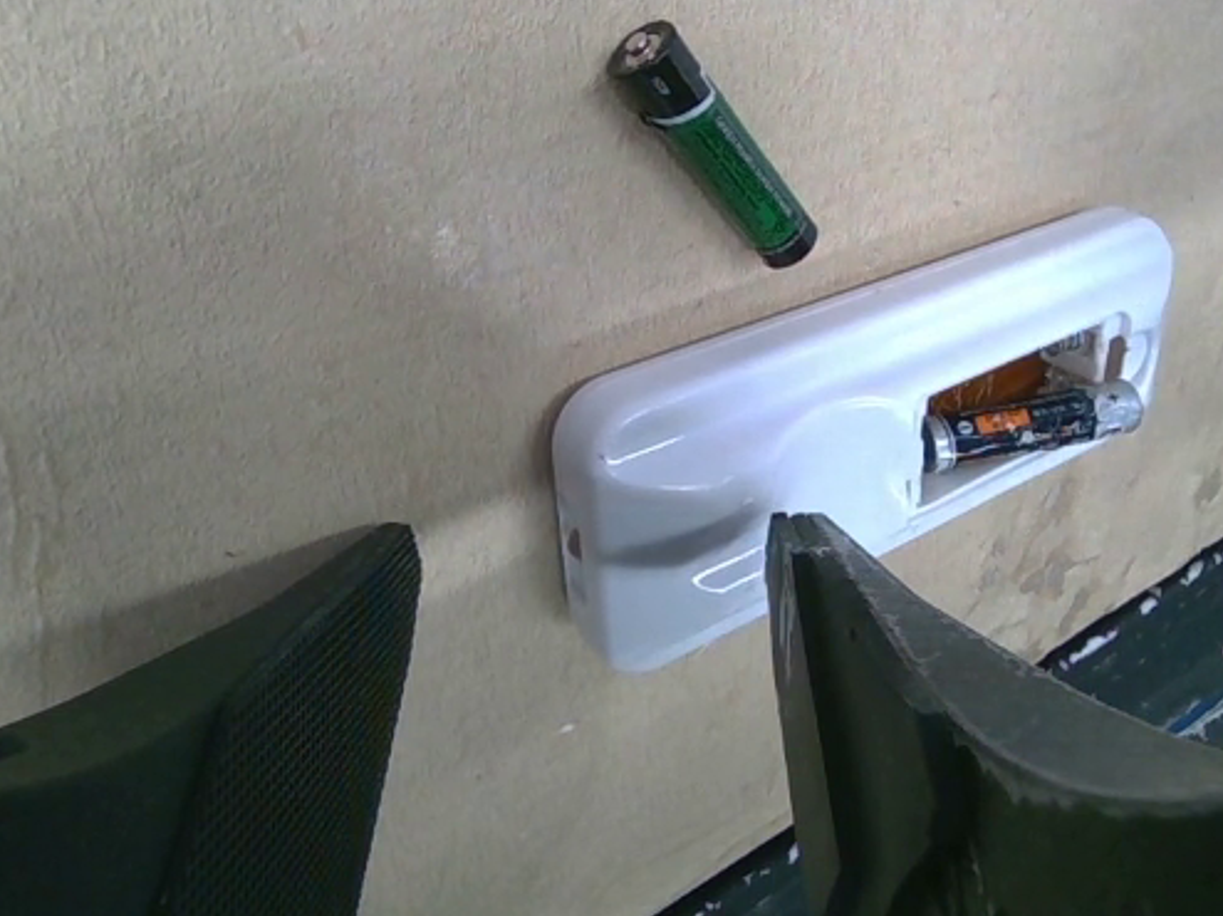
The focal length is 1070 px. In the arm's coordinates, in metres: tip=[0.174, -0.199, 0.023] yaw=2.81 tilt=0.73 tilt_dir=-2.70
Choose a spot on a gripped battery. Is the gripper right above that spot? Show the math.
Gripped battery: pixel (657, 73)
Going straight down, the gripper lands at: (594, 520)
Gap right in the picture ≈ 0.011 m
Gap up in the picture ≈ 0.061 m
Picture right, in the arm's axes = (cos(yaw), sin(yaw)) = (cos(2.81), sin(2.81)) = (-0.946, 0.326)
Picture up, in the arm's axes = (-sin(yaw), cos(yaw)) = (-0.326, -0.946)
Move = gap right * picture right + gap up * picture up = 0.011 * (-0.946, 0.326) + 0.061 * (-0.326, -0.946) = (-0.030, -0.054) m
Target = tip + move = (0.174, -0.199) + (-0.030, -0.054) = (0.144, -0.253) m
Length of the move = sqrt((-0.030)^2 + (-0.054)^2) = 0.062 m
Lined up (within 0.02 m)? 0.062 >= 0.02, so no
